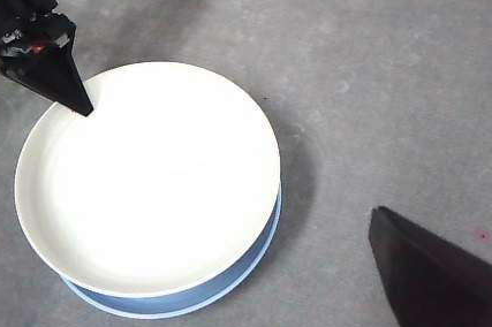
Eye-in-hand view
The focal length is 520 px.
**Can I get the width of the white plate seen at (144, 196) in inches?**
7.9 inches

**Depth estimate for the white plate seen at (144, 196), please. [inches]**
16.4 inches

